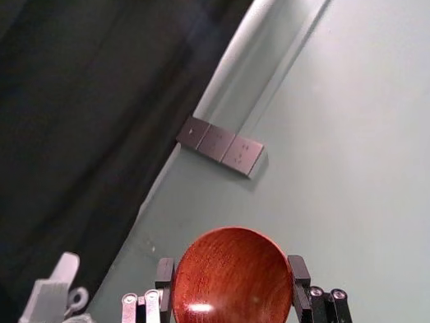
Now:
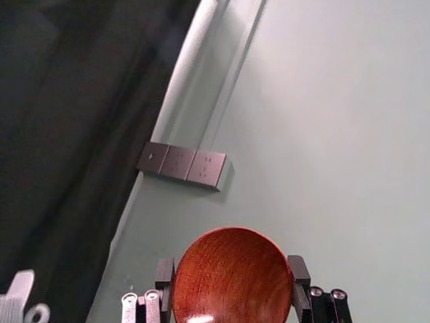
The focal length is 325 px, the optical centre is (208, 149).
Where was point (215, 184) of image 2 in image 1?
[248, 173]
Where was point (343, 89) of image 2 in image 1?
[400, 102]
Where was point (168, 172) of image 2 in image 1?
[205, 150]
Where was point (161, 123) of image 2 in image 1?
[206, 99]
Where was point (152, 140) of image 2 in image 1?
[194, 115]
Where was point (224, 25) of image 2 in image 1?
[288, 5]
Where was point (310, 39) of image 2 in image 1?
[377, 39]
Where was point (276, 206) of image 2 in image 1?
[303, 206]
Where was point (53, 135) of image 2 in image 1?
[104, 98]
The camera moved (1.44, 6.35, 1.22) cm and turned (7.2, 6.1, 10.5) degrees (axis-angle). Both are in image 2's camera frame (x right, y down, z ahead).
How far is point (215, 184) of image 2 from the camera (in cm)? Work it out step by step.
Match in image 1: (248, 173)
Lens distortion: small
With the camera's turn undone = (248, 173) rotated by (-7.2, -6.1, -10.5) degrees = (221, 209)
Shift in y = 209 - 184 = 25 px
Pixels from centre = 209 - 149 = 60 px
Depth = (focal length * move down - pixels from centre * move ahead) / shift = (325 * 6.35 - 60 * 1.22) / 25 = (2063.75 - 73.2) / 25 = 1990.55 / 25 = 79.6 cm
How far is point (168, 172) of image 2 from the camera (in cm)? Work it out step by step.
Match in image 1: (205, 150)
Lens distortion: small
With the camera's turn undone = (205, 150) rotated by (-7.2, -6.1, -10.5) degrees = (174, 195)
Shift in y = 195 - 172 = 23 px
Pixels from centre = 195 - 149 = 46 px
Depth = (focal length * move down - pixels from centre * move ahead) / shift = (325 * 6.35 - 46 * 1.22) / 23 = (2063.75 - 56.12) / 23 = 2007.63 / 23 = 87.3 cm
